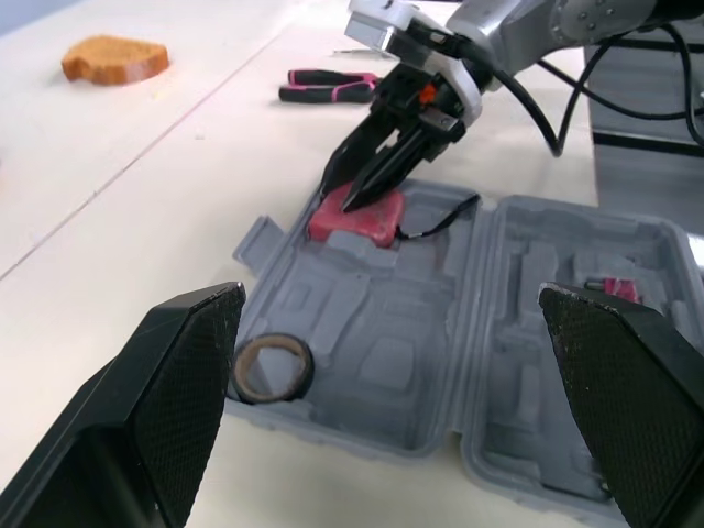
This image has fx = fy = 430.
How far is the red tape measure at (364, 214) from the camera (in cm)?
29.8
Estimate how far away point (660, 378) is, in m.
0.063
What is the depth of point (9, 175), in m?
0.379
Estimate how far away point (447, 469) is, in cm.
19.6
